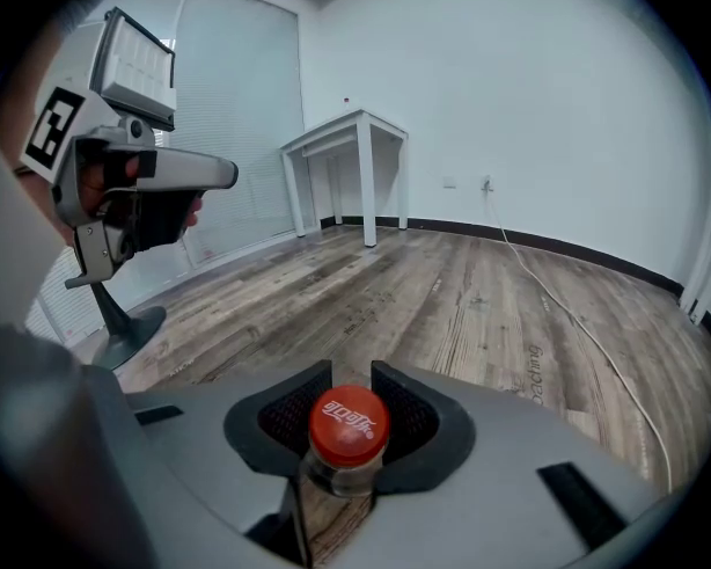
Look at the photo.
Input: depth from camera for the blinds at (229, 129)
Output: 0.759m
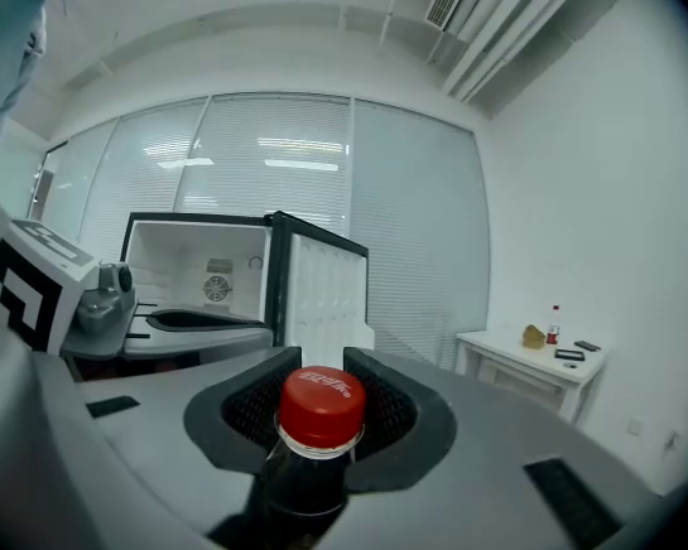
Input: depth from camera for the spot at pixel (360, 122)
Output: 1.078m
